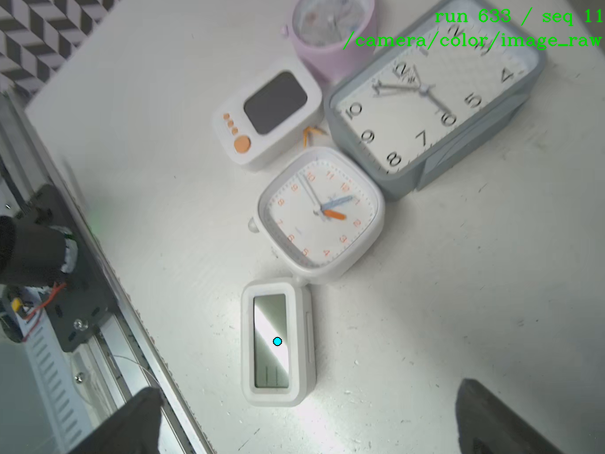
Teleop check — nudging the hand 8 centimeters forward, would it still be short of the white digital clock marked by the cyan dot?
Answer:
yes
